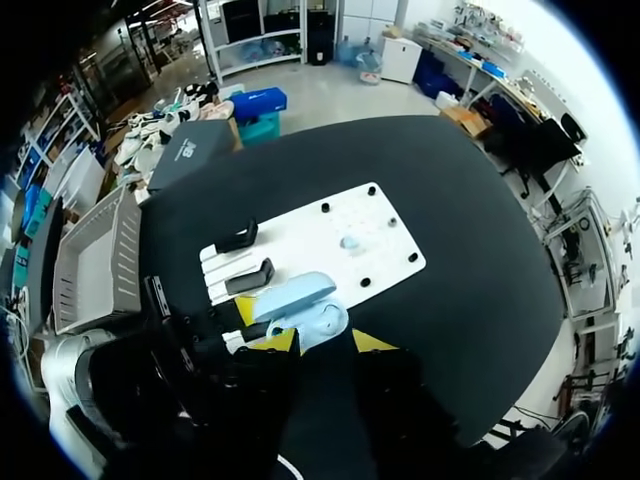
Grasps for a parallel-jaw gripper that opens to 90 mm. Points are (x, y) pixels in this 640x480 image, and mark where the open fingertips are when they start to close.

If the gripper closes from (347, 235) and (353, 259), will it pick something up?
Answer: Yes

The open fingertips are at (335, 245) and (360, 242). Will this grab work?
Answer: Yes

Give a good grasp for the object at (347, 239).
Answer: [[332, 237], [366, 258]]

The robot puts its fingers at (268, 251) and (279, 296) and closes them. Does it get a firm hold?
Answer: No

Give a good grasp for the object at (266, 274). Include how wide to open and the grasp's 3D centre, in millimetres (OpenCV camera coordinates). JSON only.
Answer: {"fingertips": [[245, 268], [257, 300]], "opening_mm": 47, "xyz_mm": [-94, 42, 258]}

